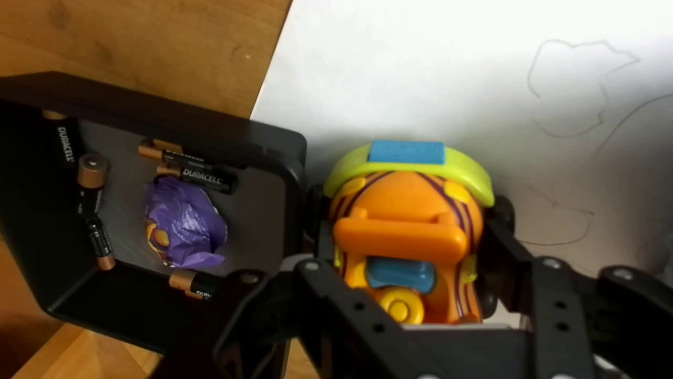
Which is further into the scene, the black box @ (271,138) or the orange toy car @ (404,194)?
The black box

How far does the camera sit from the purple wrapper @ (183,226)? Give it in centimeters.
21.6 cm

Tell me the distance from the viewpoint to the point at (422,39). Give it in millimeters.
153 mm

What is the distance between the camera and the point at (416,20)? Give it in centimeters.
15.0 cm

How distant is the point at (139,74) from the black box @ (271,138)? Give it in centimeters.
8.6 cm

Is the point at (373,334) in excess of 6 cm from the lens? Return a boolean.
True

